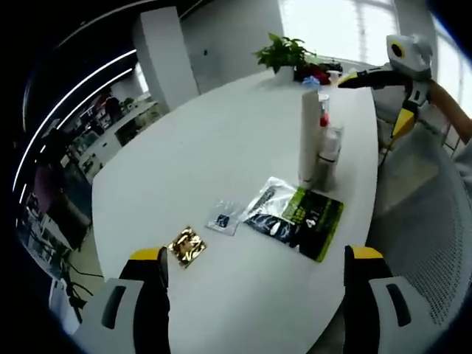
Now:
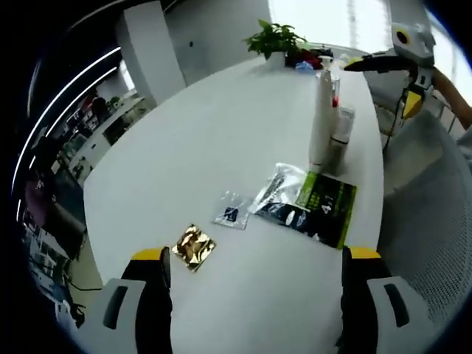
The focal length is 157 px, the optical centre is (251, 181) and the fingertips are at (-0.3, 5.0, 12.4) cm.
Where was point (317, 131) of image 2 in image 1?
[304, 150]
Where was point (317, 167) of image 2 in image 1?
[306, 183]
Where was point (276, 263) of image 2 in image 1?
[258, 268]
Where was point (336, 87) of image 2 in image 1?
[326, 106]
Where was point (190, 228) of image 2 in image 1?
[186, 229]
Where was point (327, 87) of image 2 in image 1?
[313, 107]
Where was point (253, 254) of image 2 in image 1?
[238, 258]
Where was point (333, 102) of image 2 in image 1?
[321, 122]
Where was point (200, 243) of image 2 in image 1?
[193, 243]
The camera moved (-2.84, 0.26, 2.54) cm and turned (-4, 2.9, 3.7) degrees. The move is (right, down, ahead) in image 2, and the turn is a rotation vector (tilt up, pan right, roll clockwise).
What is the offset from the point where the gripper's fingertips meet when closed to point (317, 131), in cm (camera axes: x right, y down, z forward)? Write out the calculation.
Match in image 1: (304, 150)
Lens distortion: too large to triangulate
Depth ≈ 19.6 cm
Right of the camera ≈ 9.2 cm
Down from the camera ≈ -7.0 cm
From the fingertips = (right, down, depth) - fingertips = (9.2, -7.0, 19.6) - (-0.3, 5.0, 12.4) = (9.5, -12.0, 7.2) cm
Between the fingers? no
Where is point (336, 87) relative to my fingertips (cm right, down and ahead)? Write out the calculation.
Match in image 1: (326, 106)
Lens distortion: too large to triangulate
Depth ≈ 17.9 cm
Right of the camera ≈ 12.9 cm
Down from the camera ≈ -14.3 cm
From the fingertips = (right, down, depth) - fingertips = (12.9, -14.3, 17.9) - (-0.3, 5.0, 12.4) = (13.2, -19.3, 5.5) cm
Between the fingers? no
